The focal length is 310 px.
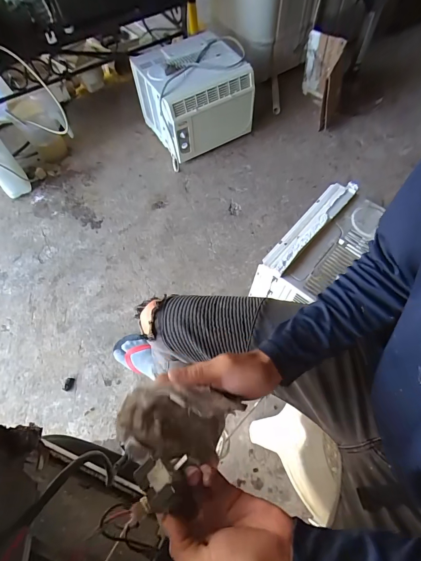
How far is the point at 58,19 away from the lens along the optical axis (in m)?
1.12

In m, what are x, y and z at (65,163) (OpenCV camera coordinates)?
(-0.693, -0.556, 1.477)

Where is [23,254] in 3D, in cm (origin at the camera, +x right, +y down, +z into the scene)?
(-75.0, -10.6, 124.5)

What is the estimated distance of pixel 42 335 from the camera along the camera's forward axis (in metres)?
1.10

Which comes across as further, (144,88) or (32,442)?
(144,88)

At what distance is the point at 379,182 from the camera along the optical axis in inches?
50.79

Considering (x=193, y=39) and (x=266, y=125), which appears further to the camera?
(x=266, y=125)

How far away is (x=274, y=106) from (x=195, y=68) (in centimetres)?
49.5

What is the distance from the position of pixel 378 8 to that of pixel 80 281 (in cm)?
169.1

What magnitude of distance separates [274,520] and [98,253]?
111.1 centimetres

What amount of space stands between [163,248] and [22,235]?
1.939ft

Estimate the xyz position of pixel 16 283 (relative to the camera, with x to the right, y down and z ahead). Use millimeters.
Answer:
(-752, 10, 1200)

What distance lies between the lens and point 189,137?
129.1 cm

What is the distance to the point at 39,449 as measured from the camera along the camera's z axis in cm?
29.3

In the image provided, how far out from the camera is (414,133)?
143.3 cm

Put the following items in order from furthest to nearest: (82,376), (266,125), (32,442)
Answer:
(266,125)
(82,376)
(32,442)

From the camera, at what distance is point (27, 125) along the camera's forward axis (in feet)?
4.05

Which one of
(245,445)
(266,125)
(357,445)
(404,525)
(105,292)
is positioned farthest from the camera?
(266,125)

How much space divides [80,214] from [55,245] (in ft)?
0.56

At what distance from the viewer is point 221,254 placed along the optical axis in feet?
3.98

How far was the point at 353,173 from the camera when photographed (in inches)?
53.11

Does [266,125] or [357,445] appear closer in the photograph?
[357,445]

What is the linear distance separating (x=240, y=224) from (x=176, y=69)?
660mm
